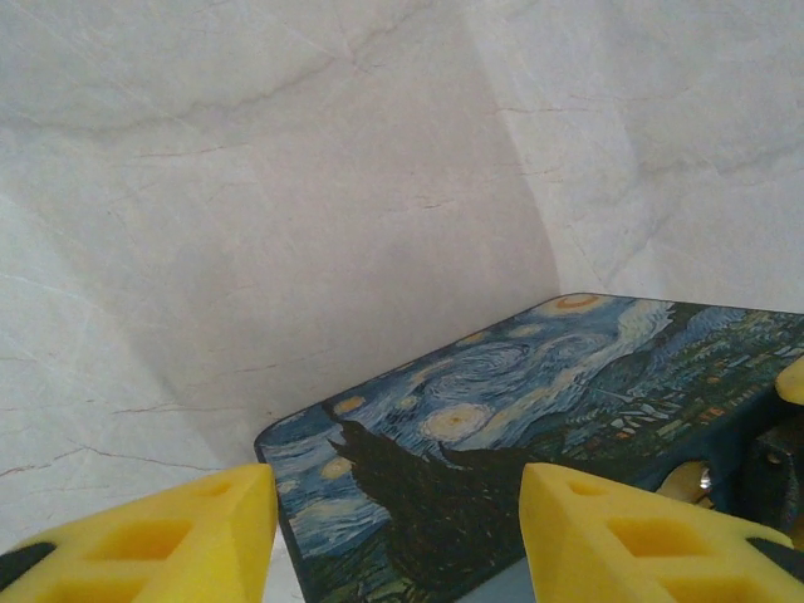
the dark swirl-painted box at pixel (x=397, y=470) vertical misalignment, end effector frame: 2.8 cm down.
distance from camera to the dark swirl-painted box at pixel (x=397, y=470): 13.5 cm.
